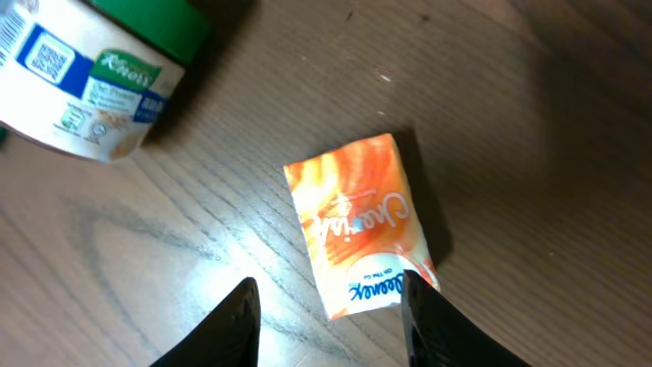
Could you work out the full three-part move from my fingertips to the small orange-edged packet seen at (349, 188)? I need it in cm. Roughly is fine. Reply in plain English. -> For the tool tip to get to the small orange-edged packet seen at (349, 188), move it 1 cm right, 1 cm up and 6 cm forward.
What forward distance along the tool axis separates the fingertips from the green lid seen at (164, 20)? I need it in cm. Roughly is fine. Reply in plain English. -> Along the tool axis, the green lid seen at (164, 20) sits beyond the tool tip by 8 cm.
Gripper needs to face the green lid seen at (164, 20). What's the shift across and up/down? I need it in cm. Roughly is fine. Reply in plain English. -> Aiming the tool tip at the green lid seen at (164, 20) without moving forward requires 7 cm left and 8 cm up.
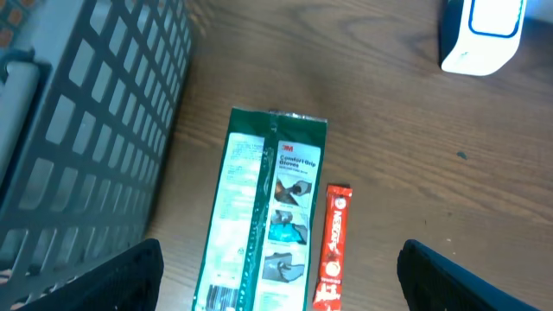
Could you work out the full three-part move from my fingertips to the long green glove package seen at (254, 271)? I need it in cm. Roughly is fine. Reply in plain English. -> For the tool tip to get to the long green glove package seen at (254, 271), move it 3 cm left, 21 cm down and 17 cm forward.
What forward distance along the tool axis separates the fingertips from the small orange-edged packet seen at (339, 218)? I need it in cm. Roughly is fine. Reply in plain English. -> Along the tool axis, the small orange-edged packet seen at (339, 218) sits beyond the tool tip by 22 cm.
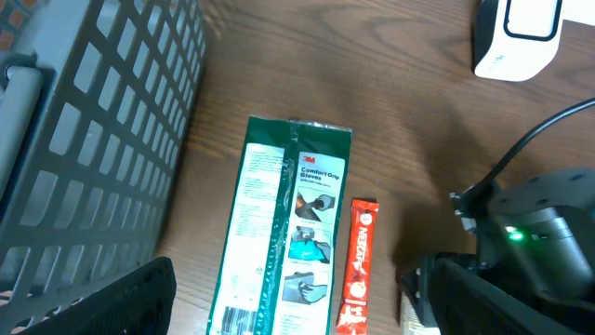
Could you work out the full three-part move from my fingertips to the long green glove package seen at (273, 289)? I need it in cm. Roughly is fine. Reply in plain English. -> For the tool tip to get to the long green glove package seen at (273, 289), move it 3 cm left, 20 cm down and 18 cm forward.
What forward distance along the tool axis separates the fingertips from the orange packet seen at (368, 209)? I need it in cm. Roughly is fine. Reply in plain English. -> Along the tool axis, the orange packet seen at (368, 209) sits beyond the tool tip by 25 cm.
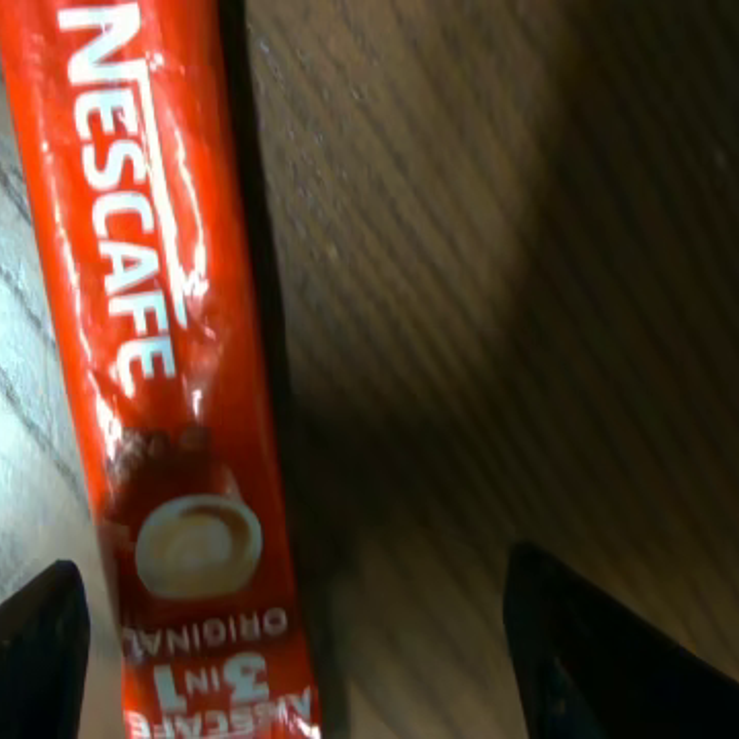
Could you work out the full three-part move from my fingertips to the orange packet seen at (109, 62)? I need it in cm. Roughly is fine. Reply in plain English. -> For the tool tip to get to the orange packet seen at (109, 62), move it 2 cm left, 7 cm up and 2 cm forward.
